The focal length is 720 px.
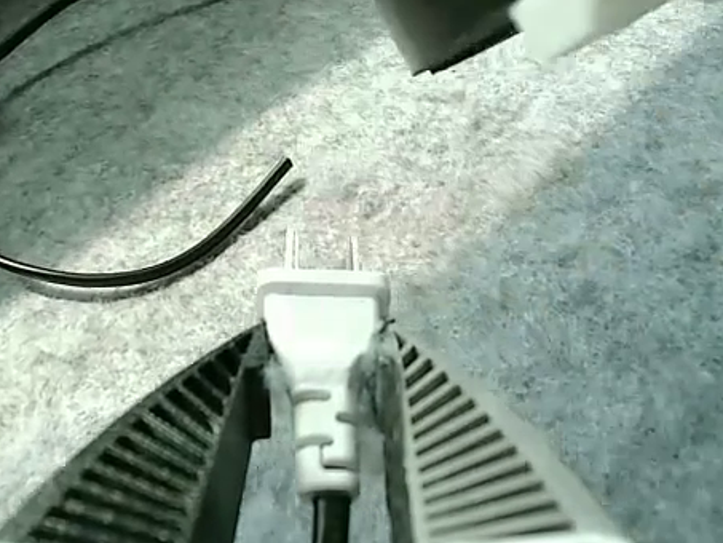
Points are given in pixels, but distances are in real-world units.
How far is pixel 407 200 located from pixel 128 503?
14.8cm

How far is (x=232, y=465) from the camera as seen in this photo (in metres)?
0.109

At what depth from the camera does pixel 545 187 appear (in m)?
0.220

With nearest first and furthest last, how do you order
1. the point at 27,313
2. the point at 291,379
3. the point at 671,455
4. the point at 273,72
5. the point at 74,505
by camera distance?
the point at 74,505 < the point at 291,379 < the point at 671,455 < the point at 27,313 < the point at 273,72

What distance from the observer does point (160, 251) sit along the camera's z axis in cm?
21.6

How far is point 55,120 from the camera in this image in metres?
0.260

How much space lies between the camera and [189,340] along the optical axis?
0.639 feet

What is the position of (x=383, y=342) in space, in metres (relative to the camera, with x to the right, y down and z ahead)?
(0.004, 0.012, 0.127)

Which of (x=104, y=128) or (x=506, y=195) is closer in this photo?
(x=506, y=195)

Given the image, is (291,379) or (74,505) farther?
(291,379)

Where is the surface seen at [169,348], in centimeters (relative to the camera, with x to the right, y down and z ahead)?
(-5.2, 2.1, 19.4)

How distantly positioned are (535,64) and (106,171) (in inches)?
6.09

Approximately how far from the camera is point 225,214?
0.732ft

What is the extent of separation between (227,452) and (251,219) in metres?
0.124

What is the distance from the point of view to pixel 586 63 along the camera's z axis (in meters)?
0.255

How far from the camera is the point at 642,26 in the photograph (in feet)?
0.870

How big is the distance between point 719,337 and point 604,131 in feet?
0.256

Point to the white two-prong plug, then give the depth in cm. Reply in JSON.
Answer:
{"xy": [318, 309], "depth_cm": 13.3}
